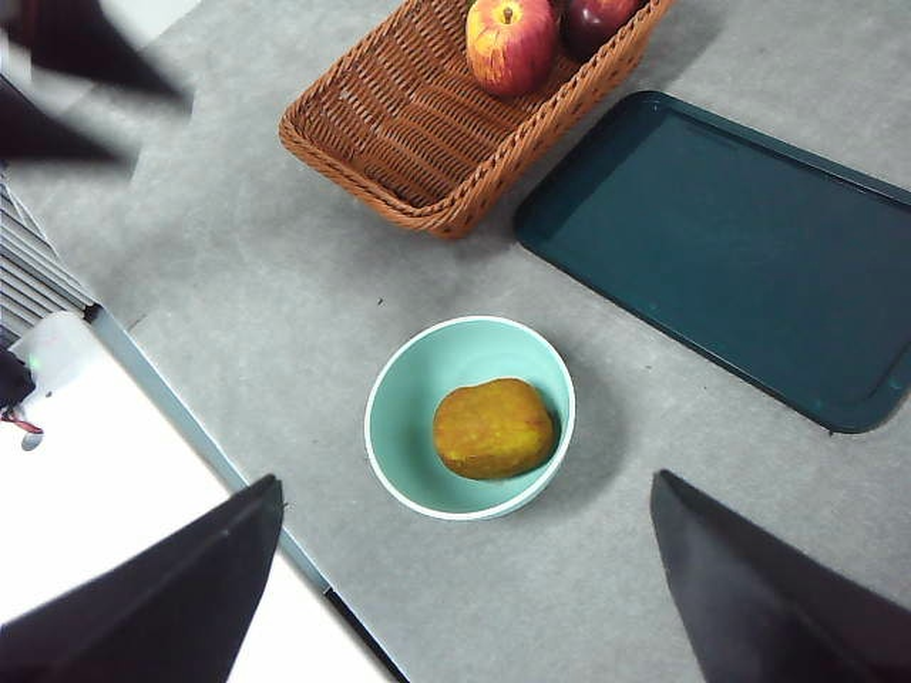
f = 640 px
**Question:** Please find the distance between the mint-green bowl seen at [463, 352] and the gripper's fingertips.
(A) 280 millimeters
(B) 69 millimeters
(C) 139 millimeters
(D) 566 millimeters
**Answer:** A

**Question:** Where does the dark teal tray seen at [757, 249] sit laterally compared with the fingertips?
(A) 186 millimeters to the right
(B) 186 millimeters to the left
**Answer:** A

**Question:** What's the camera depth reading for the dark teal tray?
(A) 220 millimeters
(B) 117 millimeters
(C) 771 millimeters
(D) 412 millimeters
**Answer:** D

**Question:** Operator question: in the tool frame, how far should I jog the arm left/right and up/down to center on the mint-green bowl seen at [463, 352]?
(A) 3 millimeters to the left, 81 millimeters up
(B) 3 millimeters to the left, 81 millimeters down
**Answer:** B

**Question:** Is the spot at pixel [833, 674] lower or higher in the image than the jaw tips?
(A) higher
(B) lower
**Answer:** B

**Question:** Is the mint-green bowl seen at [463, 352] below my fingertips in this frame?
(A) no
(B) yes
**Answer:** A

